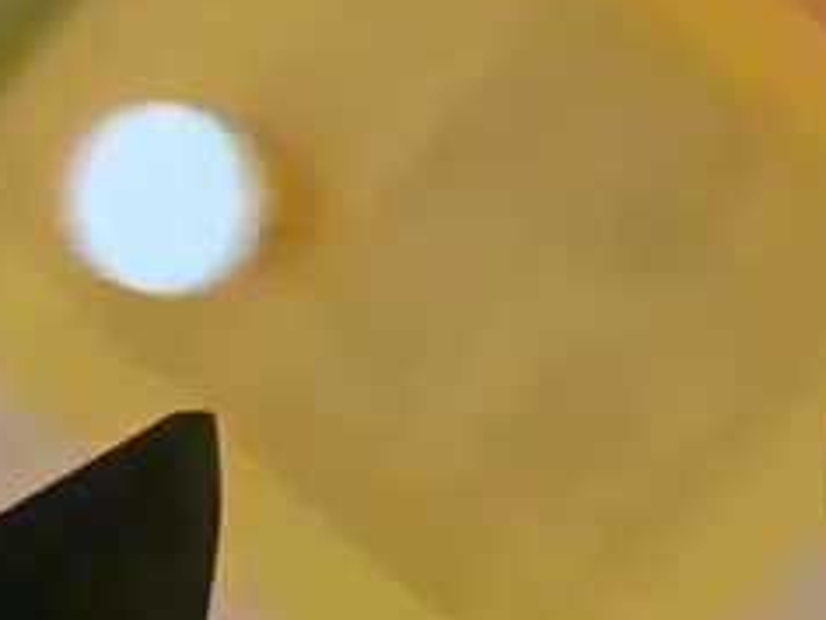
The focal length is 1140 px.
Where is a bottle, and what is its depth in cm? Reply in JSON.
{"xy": [169, 201], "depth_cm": 26.2}
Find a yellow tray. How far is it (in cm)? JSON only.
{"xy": [463, 295], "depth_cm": 32.5}
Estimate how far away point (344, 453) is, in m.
0.328
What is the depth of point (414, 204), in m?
0.325
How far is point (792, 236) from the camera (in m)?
0.318
